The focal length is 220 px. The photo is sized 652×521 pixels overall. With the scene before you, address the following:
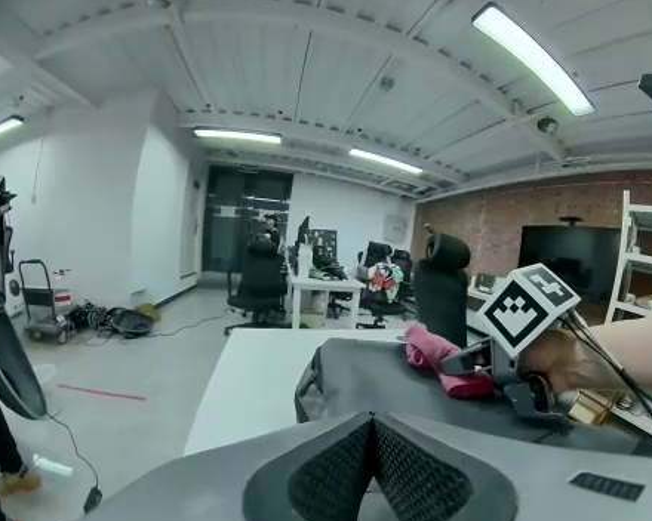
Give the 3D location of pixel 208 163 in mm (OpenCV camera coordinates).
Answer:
(-2536, -2117, 4665)

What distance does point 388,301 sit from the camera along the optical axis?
2572 mm

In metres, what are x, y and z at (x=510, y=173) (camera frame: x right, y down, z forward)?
(2.783, -1.514, 2.794)

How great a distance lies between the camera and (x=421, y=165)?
3.714 meters

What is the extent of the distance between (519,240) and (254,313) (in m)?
3.641

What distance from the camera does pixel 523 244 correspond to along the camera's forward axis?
2.164m

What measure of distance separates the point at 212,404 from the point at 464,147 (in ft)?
13.116

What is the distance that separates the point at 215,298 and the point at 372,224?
11.676 feet

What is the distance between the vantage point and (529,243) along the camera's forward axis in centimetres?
208.7

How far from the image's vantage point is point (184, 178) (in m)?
3.655

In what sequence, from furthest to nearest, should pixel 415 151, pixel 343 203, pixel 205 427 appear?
pixel 343 203 → pixel 415 151 → pixel 205 427

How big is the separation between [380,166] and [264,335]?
441.4 cm

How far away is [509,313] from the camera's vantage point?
6.79 inches

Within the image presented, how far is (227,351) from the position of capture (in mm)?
483

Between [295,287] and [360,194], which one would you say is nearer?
[295,287]

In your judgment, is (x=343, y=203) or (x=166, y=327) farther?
(x=343, y=203)

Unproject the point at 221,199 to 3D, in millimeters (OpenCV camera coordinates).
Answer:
(-2300, -1386, 4932)

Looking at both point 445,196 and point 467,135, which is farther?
point 445,196

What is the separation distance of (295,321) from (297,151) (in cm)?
335.3

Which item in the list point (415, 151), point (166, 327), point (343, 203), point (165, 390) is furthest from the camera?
point (343, 203)

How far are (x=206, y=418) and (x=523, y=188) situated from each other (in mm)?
4067

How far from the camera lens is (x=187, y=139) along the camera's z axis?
11.245 feet

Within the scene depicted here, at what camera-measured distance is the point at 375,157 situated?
3.391 meters
